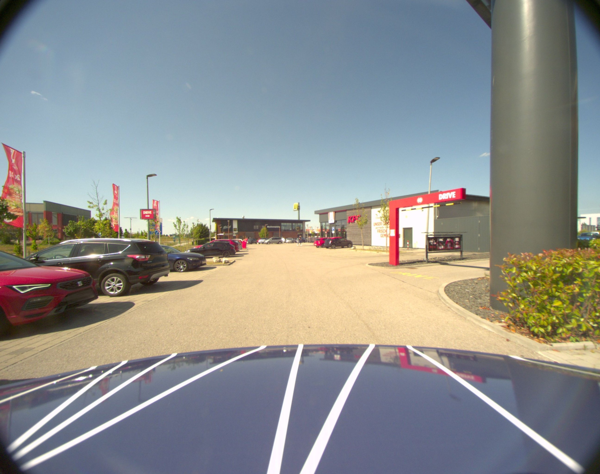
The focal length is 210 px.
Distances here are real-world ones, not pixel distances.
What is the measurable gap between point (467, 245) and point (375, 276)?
14799mm

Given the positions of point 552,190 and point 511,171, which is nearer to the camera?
point 552,190

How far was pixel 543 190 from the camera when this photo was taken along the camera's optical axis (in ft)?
12.5

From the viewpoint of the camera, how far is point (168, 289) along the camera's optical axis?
751 cm

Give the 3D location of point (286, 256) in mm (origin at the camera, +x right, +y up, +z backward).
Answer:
(-1295, -1553, -18935)

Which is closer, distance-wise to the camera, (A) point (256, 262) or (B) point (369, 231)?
(A) point (256, 262)

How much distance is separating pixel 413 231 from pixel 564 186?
20397 mm

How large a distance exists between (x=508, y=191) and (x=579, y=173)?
3.15 ft

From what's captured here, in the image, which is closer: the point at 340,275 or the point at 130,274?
the point at 130,274

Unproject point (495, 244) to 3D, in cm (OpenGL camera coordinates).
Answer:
(415, -12, -449)

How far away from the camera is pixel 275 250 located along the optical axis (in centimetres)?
2719

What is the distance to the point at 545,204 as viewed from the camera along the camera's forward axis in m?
3.82

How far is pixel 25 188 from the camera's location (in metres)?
11.2

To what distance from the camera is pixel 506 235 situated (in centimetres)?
430

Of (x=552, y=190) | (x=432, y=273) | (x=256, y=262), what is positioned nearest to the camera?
(x=552, y=190)

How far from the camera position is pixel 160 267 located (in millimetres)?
6962

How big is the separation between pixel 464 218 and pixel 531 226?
17505mm

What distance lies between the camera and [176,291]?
720cm

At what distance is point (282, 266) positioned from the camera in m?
12.7

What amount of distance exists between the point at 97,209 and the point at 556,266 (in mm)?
22069

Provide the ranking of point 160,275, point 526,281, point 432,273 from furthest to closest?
point 432,273 > point 160,275 > point 526,281

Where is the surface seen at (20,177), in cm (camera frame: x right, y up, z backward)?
(-1465, 323, -1100)

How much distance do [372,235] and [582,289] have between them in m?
26.5
